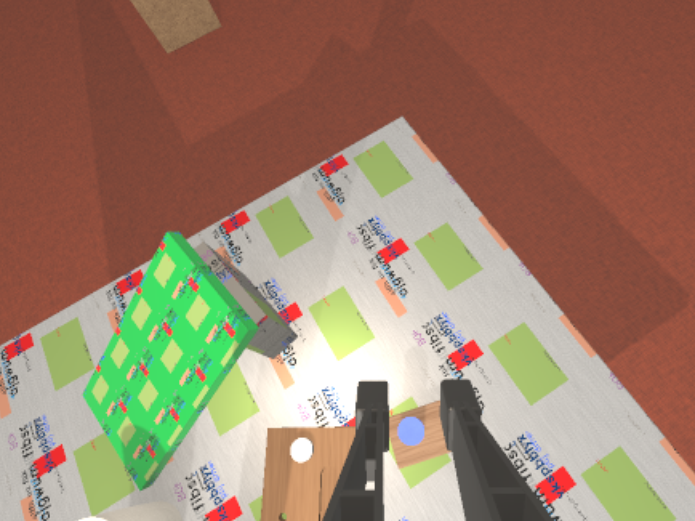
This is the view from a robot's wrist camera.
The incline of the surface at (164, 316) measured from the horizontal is 31 deg.
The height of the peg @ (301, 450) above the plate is 0.6 centimeters.
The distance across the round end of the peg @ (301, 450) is 2.5 centimeters.
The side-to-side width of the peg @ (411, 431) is 2.7 centimeters.
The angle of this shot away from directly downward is 24 deg.
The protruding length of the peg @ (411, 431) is 4.8 centimeters.
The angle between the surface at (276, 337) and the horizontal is 90 deg.
